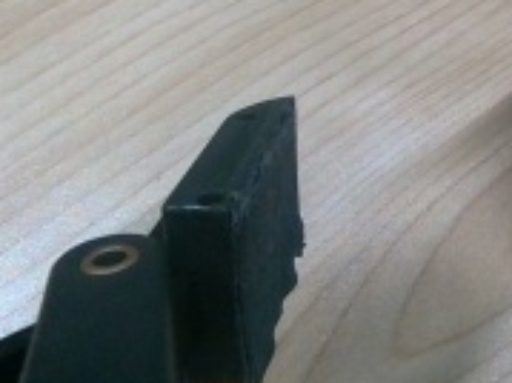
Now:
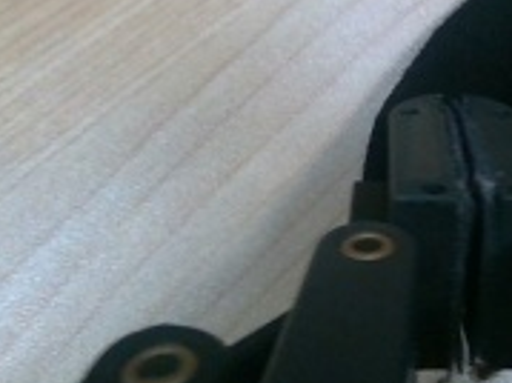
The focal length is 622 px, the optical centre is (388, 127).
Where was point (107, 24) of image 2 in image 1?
out of view
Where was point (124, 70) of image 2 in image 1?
out of view
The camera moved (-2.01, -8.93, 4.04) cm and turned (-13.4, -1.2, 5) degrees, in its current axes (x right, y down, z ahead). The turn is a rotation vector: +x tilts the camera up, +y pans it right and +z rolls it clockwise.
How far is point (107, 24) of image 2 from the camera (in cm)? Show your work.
Match in image 1: out of view, so can't triangulate
Depth by eye ≈ 11.9 cm
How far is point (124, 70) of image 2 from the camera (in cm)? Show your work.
Match in image 1: out of view, so can't triangulate
Depth by eye ≈ 11.6 cm
